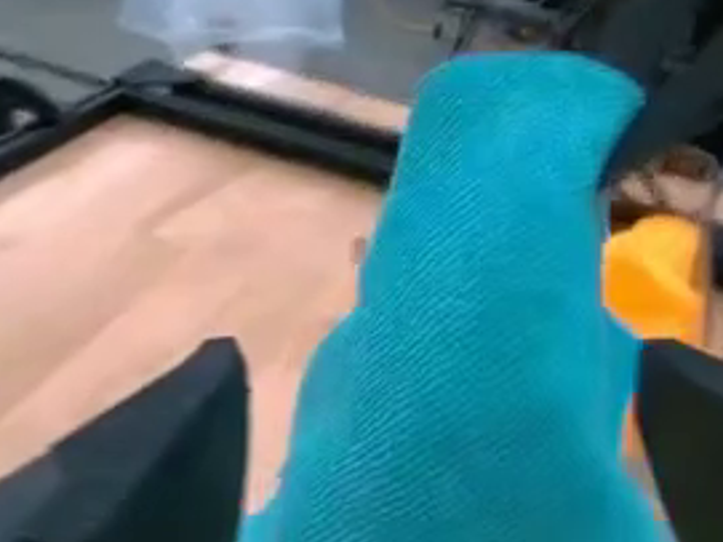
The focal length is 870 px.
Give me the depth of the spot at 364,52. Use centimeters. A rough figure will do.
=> 353cm
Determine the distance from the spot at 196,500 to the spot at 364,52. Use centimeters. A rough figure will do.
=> 357cm
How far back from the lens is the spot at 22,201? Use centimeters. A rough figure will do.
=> 60cm
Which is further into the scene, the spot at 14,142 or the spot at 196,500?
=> the spot at 14,142
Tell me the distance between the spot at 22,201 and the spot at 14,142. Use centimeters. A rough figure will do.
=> 6cm
